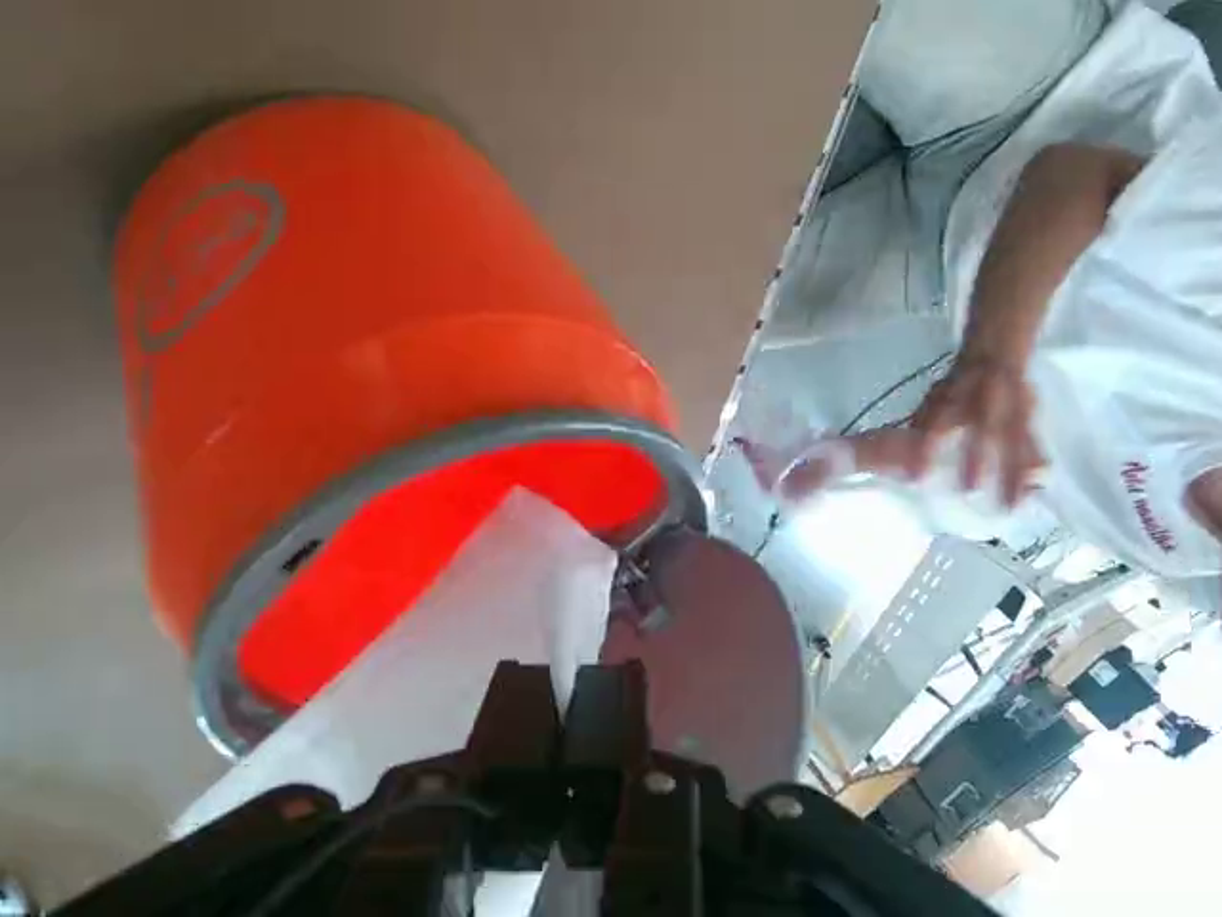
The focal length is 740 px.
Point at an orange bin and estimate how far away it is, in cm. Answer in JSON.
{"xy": [367, 352], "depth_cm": 18.6}
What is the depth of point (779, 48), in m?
0.376
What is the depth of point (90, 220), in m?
0.286
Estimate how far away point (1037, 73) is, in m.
0.646
